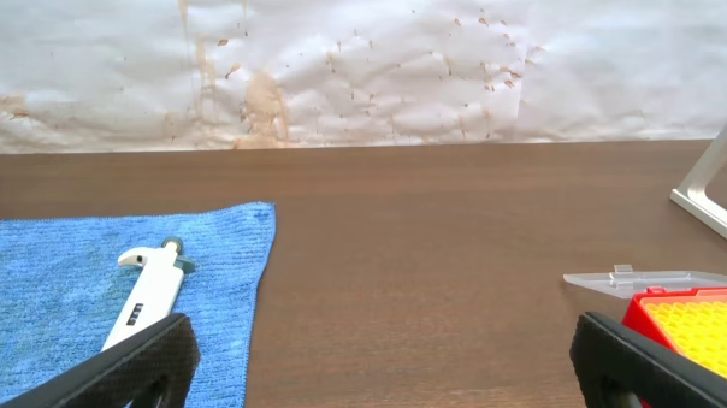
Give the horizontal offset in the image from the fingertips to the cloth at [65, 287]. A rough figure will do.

left by 29cm

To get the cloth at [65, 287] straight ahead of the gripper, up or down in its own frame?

down

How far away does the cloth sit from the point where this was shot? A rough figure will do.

about 34cm

